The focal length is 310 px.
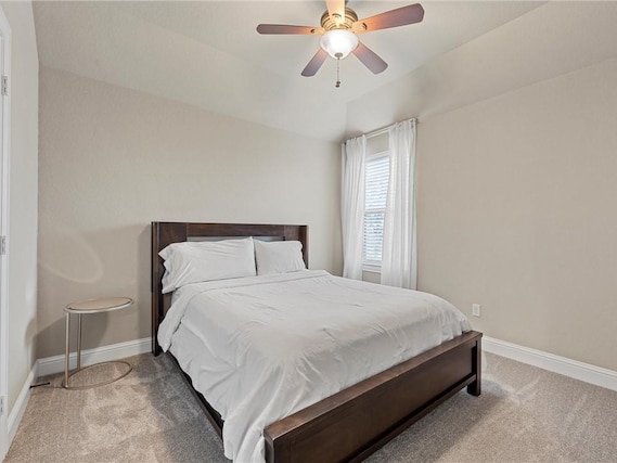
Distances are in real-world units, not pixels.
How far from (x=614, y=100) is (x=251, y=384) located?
317cm

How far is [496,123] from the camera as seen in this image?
9.54 feet

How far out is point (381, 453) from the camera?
63.1 inches

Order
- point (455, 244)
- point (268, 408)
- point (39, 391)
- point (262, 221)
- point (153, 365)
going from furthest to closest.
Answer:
point (262, 221)
point (455, 244)
point (153, 365)
point (39, 391)
point (268, 408)

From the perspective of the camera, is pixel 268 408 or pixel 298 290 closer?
pixel 268 408

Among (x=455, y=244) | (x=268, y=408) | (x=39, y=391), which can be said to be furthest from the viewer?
(x=455, y=244)

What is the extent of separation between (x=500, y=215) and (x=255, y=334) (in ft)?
8.44

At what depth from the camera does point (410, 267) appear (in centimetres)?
358

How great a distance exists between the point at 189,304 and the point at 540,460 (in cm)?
230

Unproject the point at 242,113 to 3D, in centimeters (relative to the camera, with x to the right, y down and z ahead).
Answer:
(-74, -134, 355)

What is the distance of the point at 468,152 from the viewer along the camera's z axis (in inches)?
123

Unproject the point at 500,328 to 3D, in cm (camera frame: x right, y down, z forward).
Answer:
(185, 93, 290)

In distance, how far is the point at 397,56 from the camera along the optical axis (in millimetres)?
2800

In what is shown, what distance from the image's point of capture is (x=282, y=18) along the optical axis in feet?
7.79

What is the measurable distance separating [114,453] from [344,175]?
12.5 feet

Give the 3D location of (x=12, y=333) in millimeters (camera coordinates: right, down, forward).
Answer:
(-1689, 585, 1853)

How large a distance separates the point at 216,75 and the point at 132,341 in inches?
104

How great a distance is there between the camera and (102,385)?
236 cm

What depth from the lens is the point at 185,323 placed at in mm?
2259

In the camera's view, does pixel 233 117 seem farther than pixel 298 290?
Yes

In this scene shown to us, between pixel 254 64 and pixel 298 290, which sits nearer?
pixel 298 290

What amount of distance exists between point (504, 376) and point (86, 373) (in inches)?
132

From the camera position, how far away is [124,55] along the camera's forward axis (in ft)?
8.77
